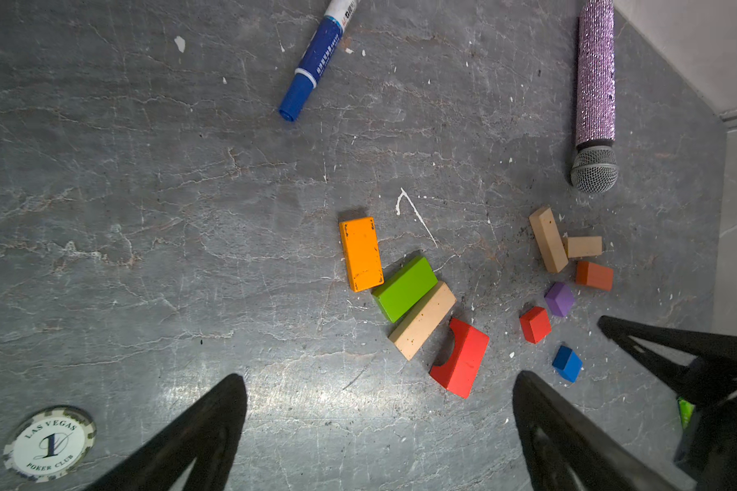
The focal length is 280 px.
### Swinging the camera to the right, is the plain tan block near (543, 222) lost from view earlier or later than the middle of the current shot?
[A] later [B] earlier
[A]

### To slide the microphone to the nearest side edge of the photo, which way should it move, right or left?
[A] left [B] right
[B]

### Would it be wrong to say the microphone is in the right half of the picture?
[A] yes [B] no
[B]

